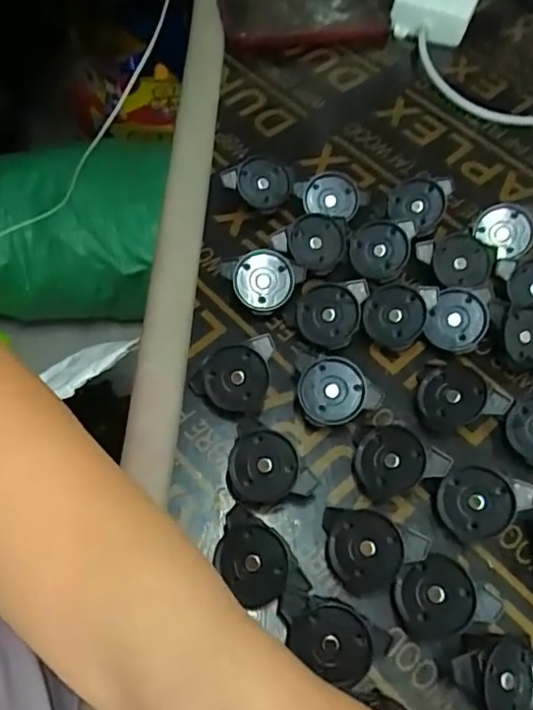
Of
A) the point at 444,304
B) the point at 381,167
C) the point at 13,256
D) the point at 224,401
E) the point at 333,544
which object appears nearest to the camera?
the point at 333,544

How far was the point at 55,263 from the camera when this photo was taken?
3.494 ft

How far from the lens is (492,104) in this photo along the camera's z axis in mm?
559

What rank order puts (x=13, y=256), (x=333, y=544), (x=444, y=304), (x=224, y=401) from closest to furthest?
(x=333, y=544) < (x=224, y=401) < (x=444, y=304) < (x=13, y=256)

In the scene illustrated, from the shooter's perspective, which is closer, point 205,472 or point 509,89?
point 205,472

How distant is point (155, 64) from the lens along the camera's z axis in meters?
1.12

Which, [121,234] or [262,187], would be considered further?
[121,234]

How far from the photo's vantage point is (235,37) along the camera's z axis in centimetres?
55.1

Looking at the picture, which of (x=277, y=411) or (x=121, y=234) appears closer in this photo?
(x=277, y=411)

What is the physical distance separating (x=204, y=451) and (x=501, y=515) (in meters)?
0.18

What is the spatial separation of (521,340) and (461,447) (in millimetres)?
88

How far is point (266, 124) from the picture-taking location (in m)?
0.52

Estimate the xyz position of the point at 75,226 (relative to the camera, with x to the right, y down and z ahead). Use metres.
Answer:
(-0.367, -0.245, 1.075)

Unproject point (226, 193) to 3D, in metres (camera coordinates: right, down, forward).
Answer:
(-0.033, -0.130, 0.460)

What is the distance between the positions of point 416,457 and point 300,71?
0.40 meters

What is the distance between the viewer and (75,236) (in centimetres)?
108.0

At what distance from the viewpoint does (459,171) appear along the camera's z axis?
1.656 feet

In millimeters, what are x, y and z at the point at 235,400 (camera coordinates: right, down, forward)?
(-21, 30, 365)

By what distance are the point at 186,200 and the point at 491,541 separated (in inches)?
12.85

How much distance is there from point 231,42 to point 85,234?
0.63m

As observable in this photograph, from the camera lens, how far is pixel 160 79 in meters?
1.16

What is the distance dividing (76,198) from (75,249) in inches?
3.68

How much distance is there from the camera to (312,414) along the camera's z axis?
36.8 cm
